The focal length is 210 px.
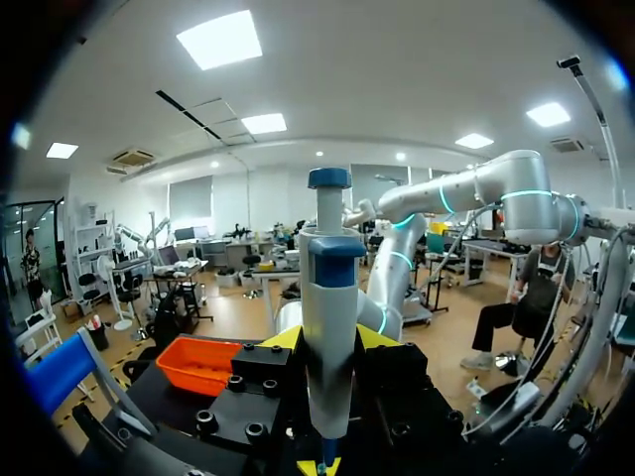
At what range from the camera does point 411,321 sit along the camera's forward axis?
2.14m

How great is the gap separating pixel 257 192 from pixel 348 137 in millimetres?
2563

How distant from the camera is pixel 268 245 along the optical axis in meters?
3.97

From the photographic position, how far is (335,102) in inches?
86.38

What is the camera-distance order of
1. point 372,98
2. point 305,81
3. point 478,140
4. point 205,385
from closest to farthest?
1. point 205,385
2. point 305,81
3. point 372,98
4. point 478,140

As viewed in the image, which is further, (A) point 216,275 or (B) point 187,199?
(B) point 187,199

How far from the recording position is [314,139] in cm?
338.2

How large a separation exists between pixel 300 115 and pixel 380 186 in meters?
3.19

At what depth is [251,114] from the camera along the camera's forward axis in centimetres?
227.7

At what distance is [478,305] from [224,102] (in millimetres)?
4135

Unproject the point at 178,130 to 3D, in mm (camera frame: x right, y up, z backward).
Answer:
(-2177, 1720, -2129)

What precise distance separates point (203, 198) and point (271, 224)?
6.639ft

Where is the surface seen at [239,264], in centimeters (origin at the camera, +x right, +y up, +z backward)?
(-173.0, -31.8, -389.9)

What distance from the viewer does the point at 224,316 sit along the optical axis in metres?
2.35

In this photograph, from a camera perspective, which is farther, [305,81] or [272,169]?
[272,169]

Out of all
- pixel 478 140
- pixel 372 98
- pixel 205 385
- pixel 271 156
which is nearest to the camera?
pixel 205 385

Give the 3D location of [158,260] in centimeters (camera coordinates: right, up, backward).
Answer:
(-228.1, -16.3, -216.4)

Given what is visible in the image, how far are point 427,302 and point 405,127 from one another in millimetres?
2705

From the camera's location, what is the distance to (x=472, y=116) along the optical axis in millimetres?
2013

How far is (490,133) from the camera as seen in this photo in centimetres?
232.9

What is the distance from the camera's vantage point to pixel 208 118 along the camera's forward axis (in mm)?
2093

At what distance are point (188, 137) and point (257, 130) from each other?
1.18 meters

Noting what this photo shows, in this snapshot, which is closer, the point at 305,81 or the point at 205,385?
the point at 205,385
